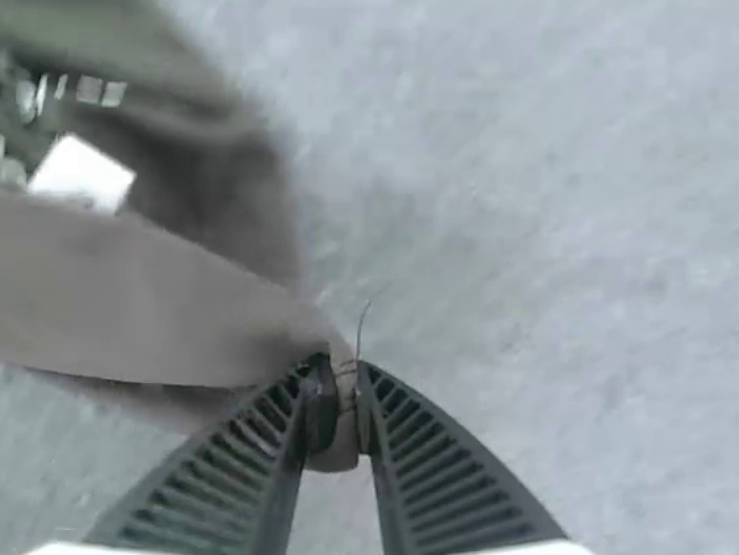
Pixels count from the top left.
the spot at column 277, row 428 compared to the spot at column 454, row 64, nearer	The spot at column 277, row 428
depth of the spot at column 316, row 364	14 cm
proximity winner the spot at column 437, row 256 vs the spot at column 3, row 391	The spot at column 3, row 391
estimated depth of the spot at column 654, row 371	32 cm
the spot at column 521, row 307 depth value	30 cm
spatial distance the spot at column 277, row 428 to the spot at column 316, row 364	3 cm
